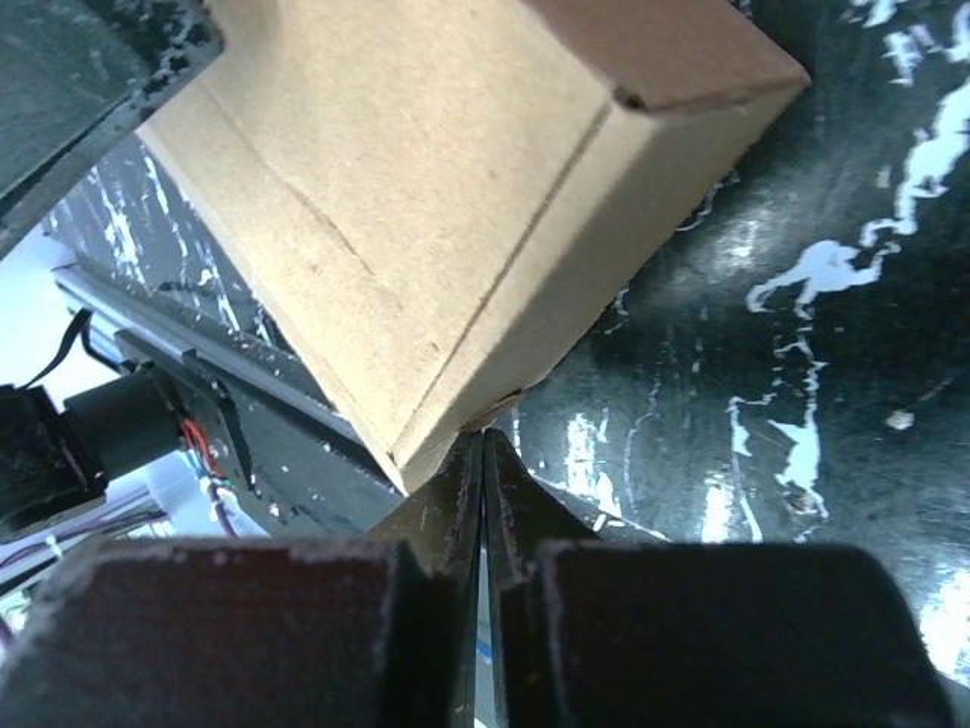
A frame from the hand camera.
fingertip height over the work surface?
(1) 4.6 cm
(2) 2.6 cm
(2) 2.6 cm
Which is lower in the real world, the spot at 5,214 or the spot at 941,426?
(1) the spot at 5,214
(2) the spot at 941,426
(2) the spot at 941,426
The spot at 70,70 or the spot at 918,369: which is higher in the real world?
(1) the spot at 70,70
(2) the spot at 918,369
(1) the spot at 70,70
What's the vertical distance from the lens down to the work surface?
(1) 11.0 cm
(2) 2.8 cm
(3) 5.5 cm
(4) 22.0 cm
(1) 11.0 cm
